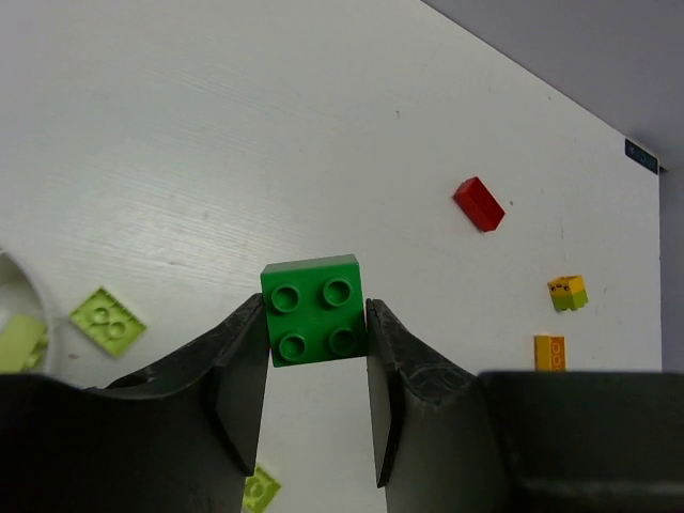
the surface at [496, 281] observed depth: 0.54 meters
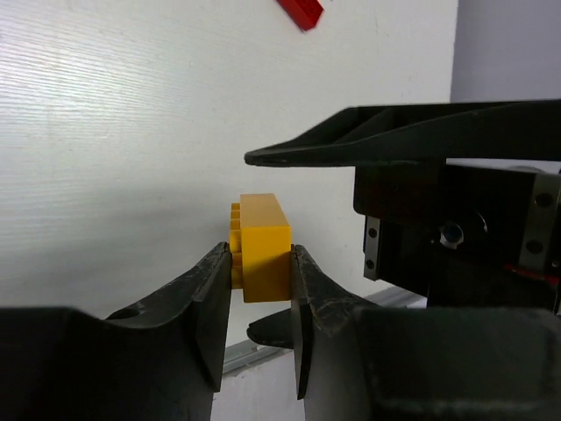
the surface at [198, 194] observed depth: 0.40 meters
